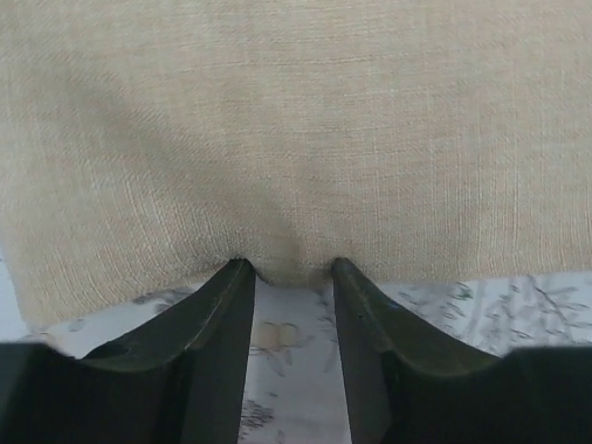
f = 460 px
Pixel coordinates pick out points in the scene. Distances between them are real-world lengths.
distance from the spot at pixel 403,157 to the spot at pixel 212,306: 3 inches
the spot at pixel 386,219 depth value: 6 inches
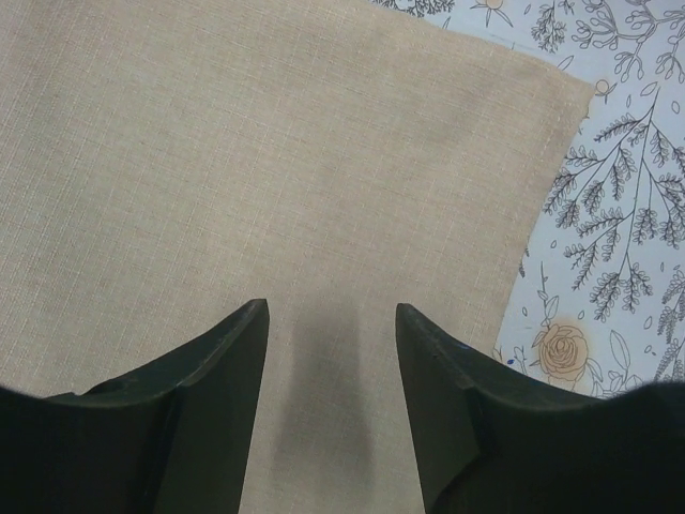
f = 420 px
distance from the spot at pixel 19,387 to the spot at pixel 112,137: 4 inches
the spot at pixel 302,427 depth value: 7 inches
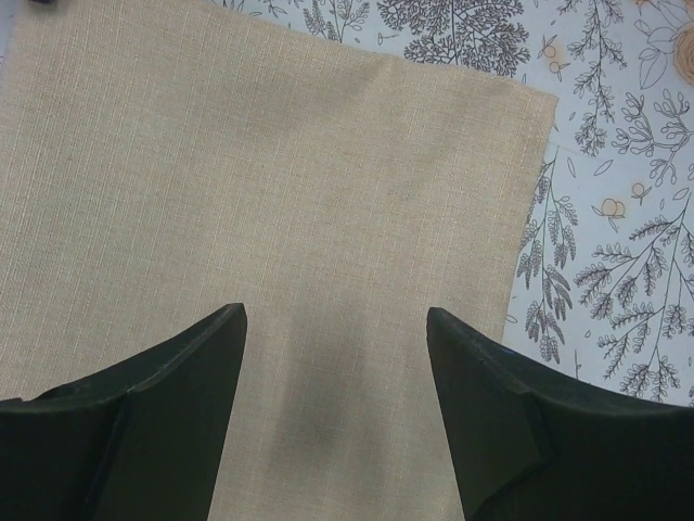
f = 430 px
distance from the spot at pixel 235,318 to the spot at pixel 317,73: 5 inches
the spot at pixel 458,430 depth value: 4 inches
